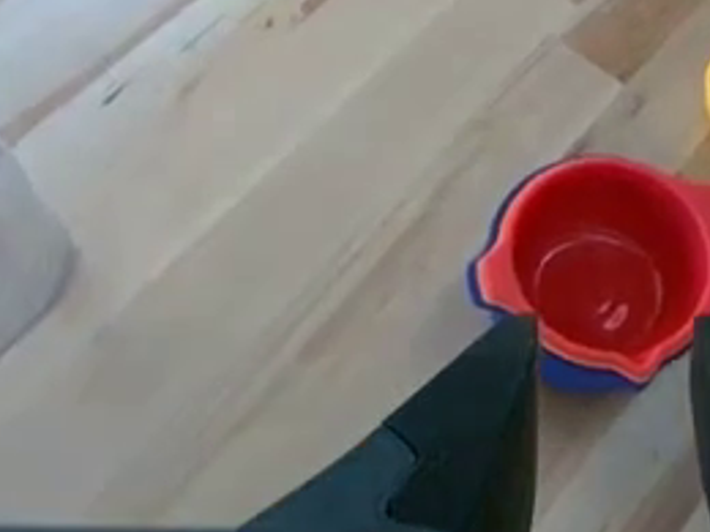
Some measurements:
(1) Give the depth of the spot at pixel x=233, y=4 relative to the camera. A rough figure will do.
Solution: 43 centimeters
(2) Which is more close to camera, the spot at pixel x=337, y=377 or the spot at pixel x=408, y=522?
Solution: The spot at pixel x=408, y=522
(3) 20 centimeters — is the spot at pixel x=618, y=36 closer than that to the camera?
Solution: Nope
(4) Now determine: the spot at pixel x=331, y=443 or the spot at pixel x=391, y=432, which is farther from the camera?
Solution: The spot at pixel x=331, y=443
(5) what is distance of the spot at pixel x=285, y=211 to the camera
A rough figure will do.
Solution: 39 centimeters
